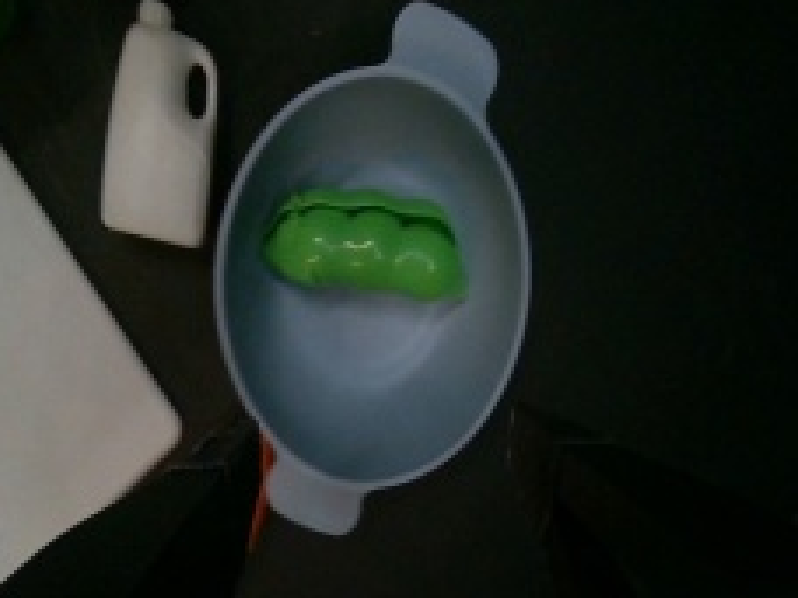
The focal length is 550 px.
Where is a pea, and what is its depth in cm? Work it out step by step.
Pixel: (365, 246)
Endpoints: (268, 230), (459, 253)
Size in pixels = sqrt((459 - 268)**2 + (253 - 230)**2) = 192 px
True size ~ 8.2 cm
Depth = focal length * true size / size in pixels = 550 * 8.2 / 192 = 23.5 cm
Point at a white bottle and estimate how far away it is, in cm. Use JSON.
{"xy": [169, 120], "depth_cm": 21.7}
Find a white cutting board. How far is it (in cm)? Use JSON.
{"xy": [1, 330], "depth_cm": 25.1}
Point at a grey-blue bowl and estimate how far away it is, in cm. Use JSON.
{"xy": [470, 386], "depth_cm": 24.9}
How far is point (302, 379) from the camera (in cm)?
25.9
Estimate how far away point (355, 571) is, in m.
0.29
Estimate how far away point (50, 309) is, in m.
0.25
